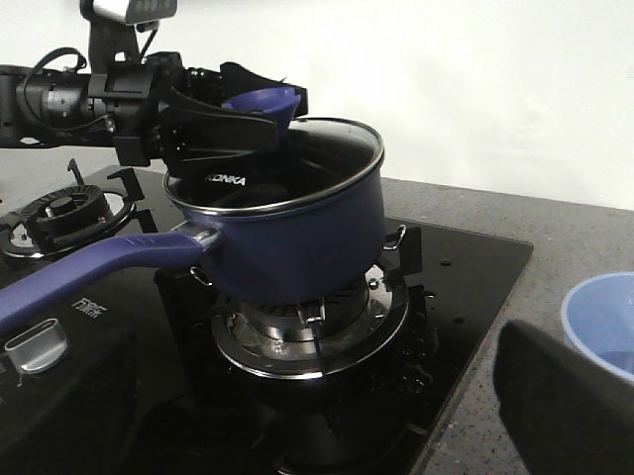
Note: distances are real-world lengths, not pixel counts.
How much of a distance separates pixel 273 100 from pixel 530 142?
0.314 m

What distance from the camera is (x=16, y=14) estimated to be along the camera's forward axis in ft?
3.022

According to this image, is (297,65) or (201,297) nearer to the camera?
(201,297)

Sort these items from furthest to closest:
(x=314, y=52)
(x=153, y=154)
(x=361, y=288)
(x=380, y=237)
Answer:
(x=314, y=52) → (x=361, y=288) → (x=380, y=237) → (x=153, y=154)

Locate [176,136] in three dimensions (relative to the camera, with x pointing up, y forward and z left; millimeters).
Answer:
(62, 331, 98)

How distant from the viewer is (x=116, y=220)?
662mm

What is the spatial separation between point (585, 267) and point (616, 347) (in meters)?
0.175

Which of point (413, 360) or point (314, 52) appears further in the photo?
point (314, 52)

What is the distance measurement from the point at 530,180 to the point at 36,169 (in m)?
0.900

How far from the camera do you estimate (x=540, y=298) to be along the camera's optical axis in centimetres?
41.9

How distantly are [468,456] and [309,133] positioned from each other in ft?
0.838

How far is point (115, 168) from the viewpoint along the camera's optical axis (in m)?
0.879

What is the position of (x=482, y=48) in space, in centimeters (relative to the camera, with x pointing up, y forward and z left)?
(18.8, 51.5, -17.1)

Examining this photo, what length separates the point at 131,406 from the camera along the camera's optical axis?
0.365 ft

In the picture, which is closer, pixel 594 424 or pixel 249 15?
pixel 594 424

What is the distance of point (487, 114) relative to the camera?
1.792ft

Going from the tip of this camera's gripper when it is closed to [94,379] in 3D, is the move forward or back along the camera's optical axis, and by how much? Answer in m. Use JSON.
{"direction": "back", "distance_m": 0.023}

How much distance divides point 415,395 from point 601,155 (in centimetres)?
33.1

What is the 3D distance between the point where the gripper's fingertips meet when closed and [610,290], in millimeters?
225

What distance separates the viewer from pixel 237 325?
0.423m

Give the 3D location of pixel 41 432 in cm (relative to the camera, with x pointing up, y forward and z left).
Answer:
(-3.3, 7.8, 4.4)

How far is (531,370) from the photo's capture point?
0.101 meters

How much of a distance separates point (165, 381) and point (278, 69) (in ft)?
1.505

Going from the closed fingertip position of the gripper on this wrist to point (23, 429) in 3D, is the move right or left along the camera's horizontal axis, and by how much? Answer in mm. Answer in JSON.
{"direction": "left", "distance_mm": 45}

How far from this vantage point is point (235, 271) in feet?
1.138

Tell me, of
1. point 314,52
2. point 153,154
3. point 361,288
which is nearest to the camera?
point 153,154

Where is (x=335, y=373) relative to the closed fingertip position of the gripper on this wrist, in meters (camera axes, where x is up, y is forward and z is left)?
(-0.081, 0.256, -0.010)
